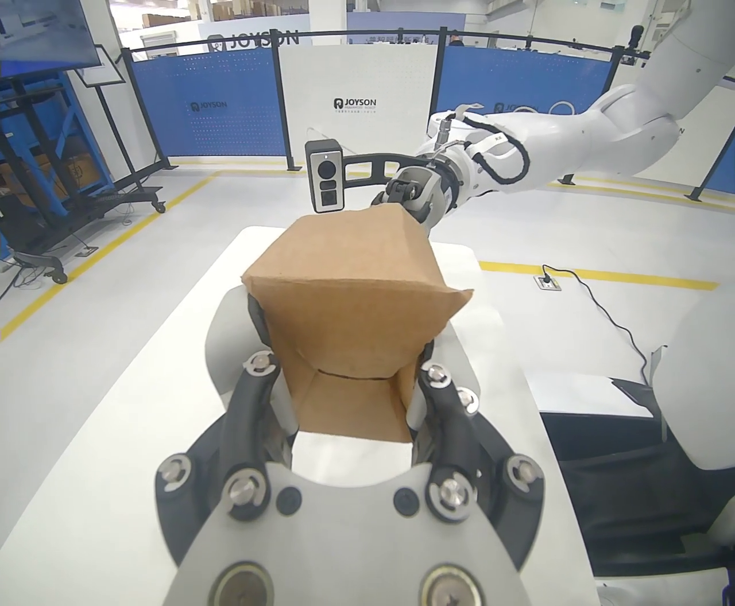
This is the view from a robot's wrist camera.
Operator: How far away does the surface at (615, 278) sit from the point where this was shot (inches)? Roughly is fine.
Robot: 62
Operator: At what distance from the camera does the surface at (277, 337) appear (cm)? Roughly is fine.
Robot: 12
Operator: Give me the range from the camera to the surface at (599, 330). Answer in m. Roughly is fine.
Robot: 1.28
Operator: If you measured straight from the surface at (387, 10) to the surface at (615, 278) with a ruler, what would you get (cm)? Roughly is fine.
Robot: 409
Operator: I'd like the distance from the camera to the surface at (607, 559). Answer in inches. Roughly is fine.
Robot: 19
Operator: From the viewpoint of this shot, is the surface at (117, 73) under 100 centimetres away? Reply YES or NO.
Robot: NO
